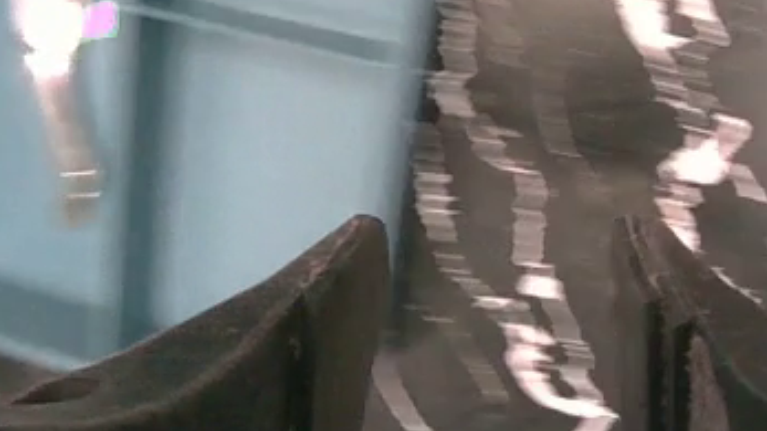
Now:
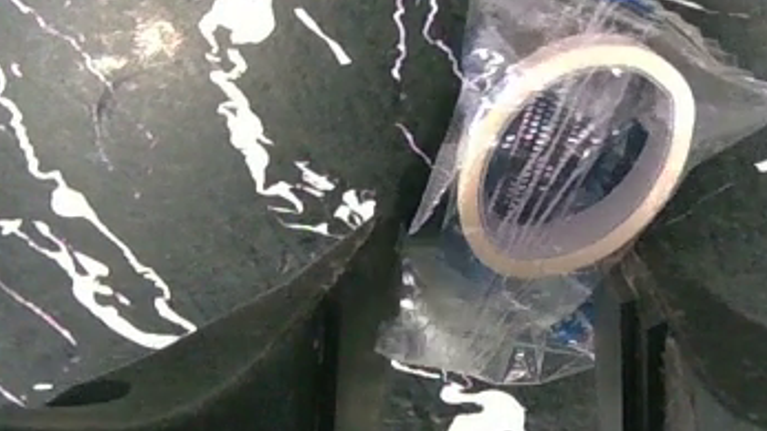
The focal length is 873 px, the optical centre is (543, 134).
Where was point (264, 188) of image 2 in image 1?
hidden
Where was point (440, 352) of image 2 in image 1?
out of view
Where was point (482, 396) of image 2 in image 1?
out of view
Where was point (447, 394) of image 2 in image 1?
out of view
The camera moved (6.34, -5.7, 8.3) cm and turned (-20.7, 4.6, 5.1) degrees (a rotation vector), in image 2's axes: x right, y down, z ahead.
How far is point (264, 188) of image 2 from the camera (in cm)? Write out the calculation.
Same point in image 1: hidden, so can't triangulate
Depth by eye ≈ 15.1 cm
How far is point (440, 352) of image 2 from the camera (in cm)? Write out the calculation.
Same point in image 1: out of view, so can't triangulate
Depth by eye ≈ 16.3 cm
